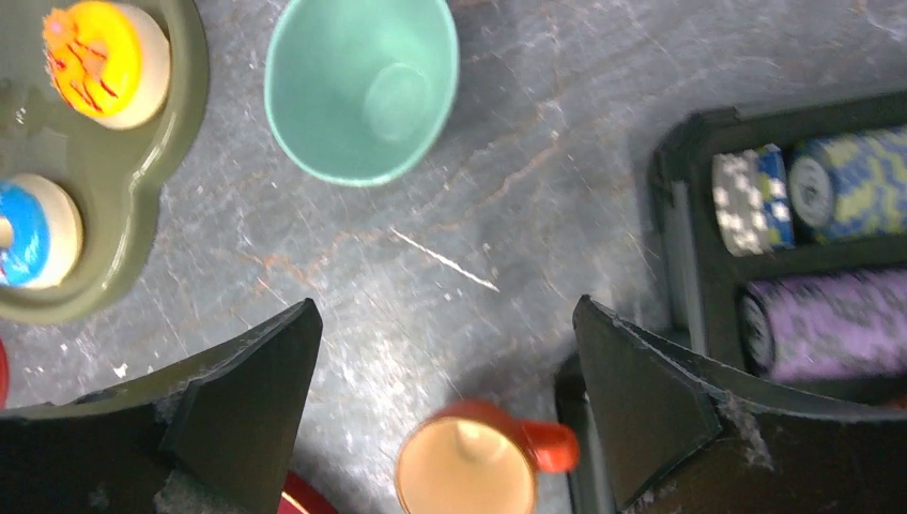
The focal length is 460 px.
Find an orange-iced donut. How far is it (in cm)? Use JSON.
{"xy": [105, 40], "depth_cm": 24.7}
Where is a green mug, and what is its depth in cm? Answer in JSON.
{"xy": [364, 56], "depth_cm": 23.8}
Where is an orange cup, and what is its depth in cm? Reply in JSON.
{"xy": [474, 455], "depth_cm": 20.8}
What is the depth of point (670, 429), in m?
0.09
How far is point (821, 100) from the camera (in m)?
0.17
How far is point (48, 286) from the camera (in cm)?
29.0
